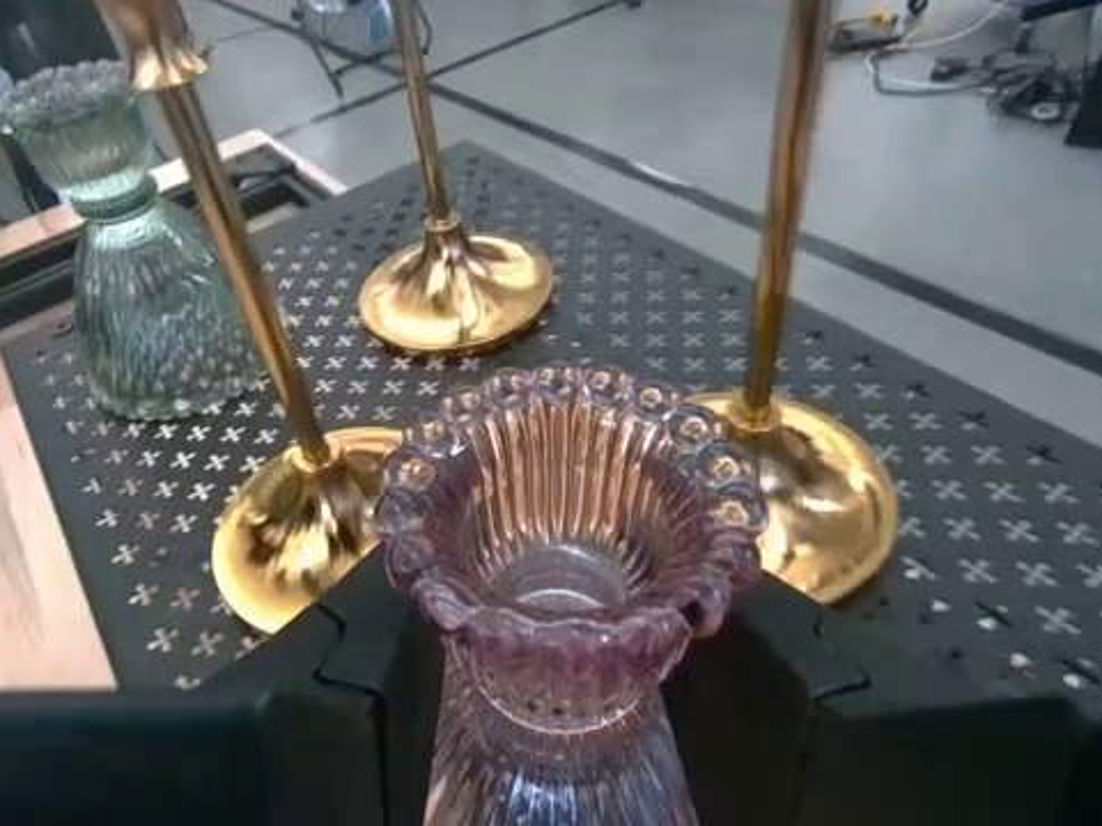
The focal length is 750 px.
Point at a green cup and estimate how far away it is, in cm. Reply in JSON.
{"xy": [136, 258], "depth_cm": 21.9}
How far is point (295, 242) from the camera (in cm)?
30.2
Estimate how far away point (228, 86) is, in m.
3.315
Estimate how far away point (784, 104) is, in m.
0.115
